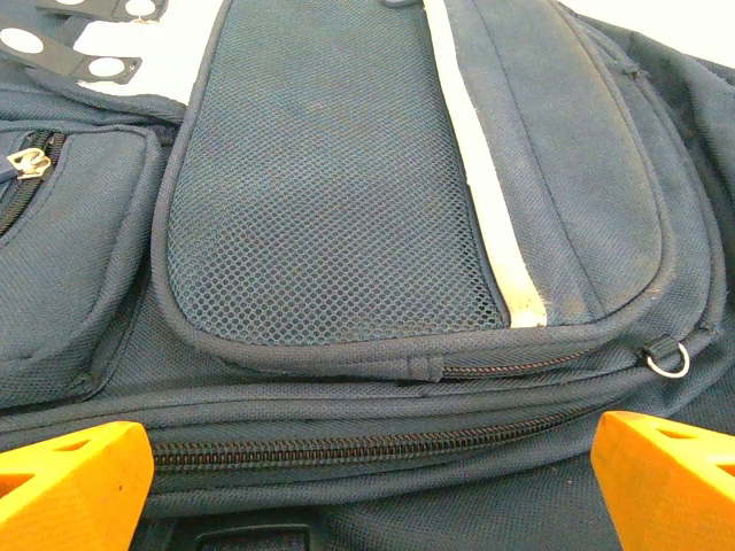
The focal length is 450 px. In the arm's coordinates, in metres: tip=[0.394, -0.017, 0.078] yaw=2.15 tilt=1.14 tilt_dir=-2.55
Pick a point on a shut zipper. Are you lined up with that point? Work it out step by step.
Shut zipper: at (368, 441)
Where the gripper would land, going straight down: (367, 475)
Error right in the picture ≈ -0.001 m
Error up in the picture ≈ 0.006 m
Picture right, in the arm's axes = (cos(yaw), sin(yaw)) = (cos(2.15), sin(2.15)) = (-0.547, 0.837)
Picture up, in the arm's axes = (-sin(yaw), cos(yaw)) = (-0.837, -0.547)
Move = error right × picture right + error up × picture up = -0.001 × (-0.547, 0.837) + 0.006 × (-0.837, -0.547) = (-0.004, -0.004) m
New position = tip + move = (0.394, -0.017) + (-0.004, -0.004) = (0.390, -0.021) m
Distance to move = √((-0.004)² + (-0.004)²) = 0.006 m
Lined up (within 0.02 m)? 0.006 < 0.02, so yes
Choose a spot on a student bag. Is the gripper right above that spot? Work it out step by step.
Student bag: at (346, 207)
Where the gripper would land, going straight down: (367, 475)
Error right in the picture ≈ -0.007 m
Error up in the picture ≈ 0.071 m
Picture right, in the arm's axes = (cos(yaw), sin(yaw)) = (cos(2.15), sin(2.15)) = (-0.547, 0.837)
Picture up, in the arm's axes = (-sin(yaw), cos(yaw)) = (-0.837, -0.547)
Move = error right × picture right + error up × picture up = -0.007 × (-0.547, 0.837) + 0.071 × (-0.837, -0.547) = (-0.056, -0.045) m
New position = tip + move = (0.394, -0.017) + (-0.056, -0.045) = (0.338, -0.062) m
Distance to move = √((-0.056)² + (-0.045)²) = 0.072 m
Lined up (within 0.02 m)? 0.072 ≥ 0.02, so no
